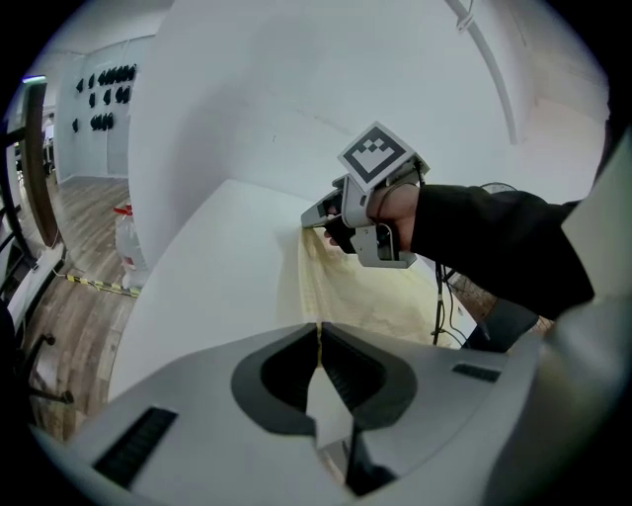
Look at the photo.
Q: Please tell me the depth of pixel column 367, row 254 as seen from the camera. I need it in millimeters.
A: Maybe 178 millimeters.
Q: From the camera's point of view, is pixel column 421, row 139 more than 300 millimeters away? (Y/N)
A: Y.
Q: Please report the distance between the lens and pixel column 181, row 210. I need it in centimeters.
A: Around 43.0 centimeters.
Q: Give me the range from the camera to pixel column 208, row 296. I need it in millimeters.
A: About 148 millimeters from the camera.
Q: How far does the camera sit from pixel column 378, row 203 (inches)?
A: Roughly 6.0 inches from the viewpoint.
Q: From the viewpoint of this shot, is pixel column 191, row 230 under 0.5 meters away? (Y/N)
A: Y.
